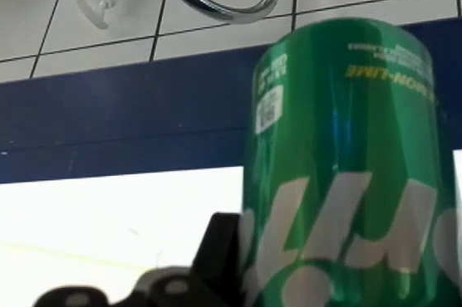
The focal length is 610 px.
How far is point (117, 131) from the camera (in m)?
0.316
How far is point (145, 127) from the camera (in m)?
0.311
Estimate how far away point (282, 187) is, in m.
0.138
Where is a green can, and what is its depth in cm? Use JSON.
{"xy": [344, 129], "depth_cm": 13.9}
